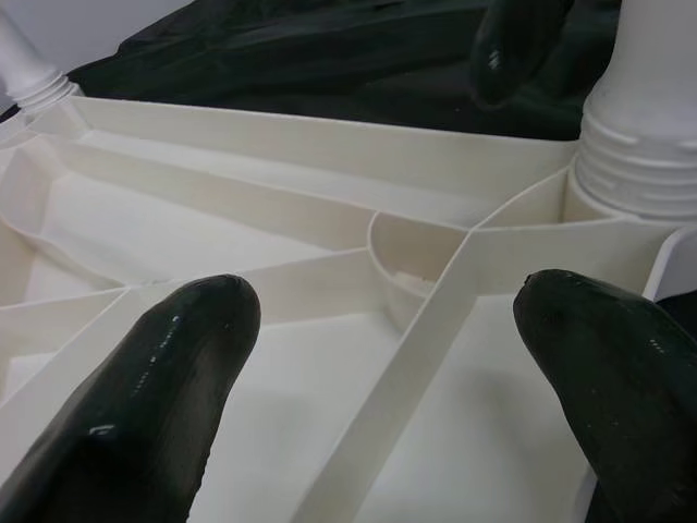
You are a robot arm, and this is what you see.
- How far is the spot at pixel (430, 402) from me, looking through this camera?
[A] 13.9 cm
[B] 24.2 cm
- [A]
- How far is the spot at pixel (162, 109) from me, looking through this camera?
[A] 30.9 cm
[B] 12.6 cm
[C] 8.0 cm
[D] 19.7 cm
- [A]
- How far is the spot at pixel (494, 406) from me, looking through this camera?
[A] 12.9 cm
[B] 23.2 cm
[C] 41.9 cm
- [A]
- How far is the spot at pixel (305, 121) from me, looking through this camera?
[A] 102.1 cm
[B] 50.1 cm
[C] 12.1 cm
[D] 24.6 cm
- [D]
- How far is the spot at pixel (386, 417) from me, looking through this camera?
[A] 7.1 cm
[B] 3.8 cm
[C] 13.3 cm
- [C]
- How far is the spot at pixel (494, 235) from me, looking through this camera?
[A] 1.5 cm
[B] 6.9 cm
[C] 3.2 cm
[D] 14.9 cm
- [D]
